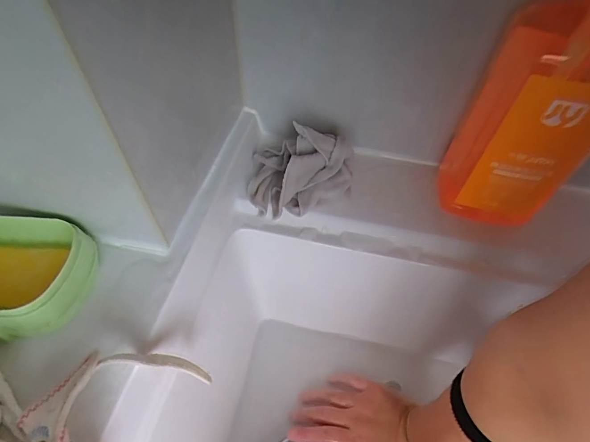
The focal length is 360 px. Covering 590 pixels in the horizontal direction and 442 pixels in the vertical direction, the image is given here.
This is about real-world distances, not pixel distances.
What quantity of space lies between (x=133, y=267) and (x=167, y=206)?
13.5 cm

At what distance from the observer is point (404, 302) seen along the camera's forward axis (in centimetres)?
40.0

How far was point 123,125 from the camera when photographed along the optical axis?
36.7 centimetres

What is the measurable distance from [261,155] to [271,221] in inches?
3.06

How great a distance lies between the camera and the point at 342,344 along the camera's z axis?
0.476m

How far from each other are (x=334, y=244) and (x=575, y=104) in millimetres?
216

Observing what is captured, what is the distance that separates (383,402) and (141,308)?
0.308 m

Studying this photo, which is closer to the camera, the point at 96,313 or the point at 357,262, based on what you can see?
the point at 96,313

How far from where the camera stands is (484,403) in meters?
0.271

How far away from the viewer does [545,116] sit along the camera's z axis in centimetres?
25.4

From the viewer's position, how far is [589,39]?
9.32 inches

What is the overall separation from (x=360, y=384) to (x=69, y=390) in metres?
0.339

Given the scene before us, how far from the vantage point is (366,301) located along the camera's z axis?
1.367ft

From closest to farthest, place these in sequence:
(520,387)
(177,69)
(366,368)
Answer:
(520,387) < (177,69) < (366,368)

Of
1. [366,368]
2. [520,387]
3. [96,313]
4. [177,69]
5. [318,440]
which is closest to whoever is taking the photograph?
[520,387]

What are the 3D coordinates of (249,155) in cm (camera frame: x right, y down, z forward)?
(-5.1, -7.4, 40.3)

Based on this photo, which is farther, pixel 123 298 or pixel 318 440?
pixel 318 440

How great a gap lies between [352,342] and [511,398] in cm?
24.6

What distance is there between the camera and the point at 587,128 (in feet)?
0.840

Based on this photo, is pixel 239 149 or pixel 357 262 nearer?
pixel 357 262

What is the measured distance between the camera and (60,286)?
24.8cm

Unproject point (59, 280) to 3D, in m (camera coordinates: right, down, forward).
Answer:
(-0.164, 0.042, 0.248)

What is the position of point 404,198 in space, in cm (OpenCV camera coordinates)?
(11.8, -2.5, 38.3)
